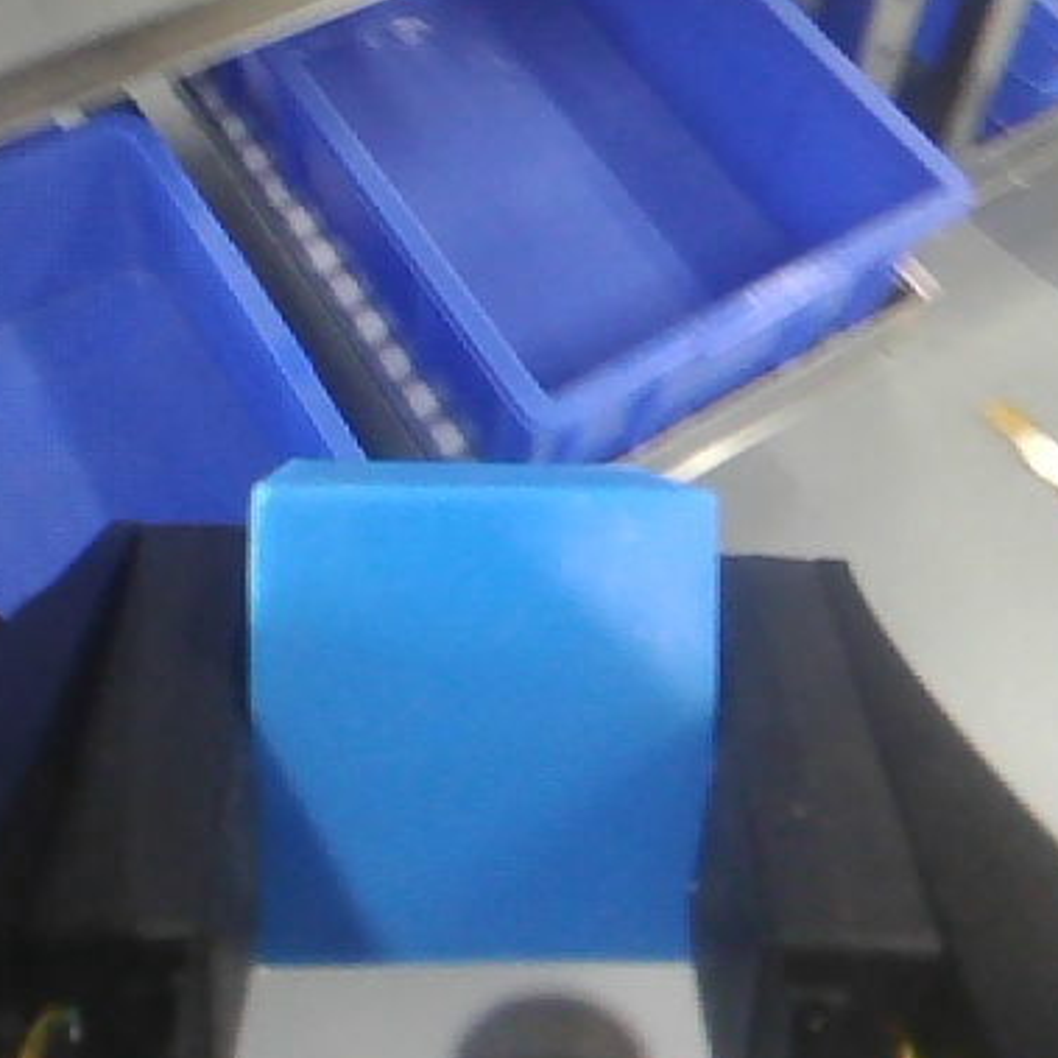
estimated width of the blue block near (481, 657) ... 4 cm.
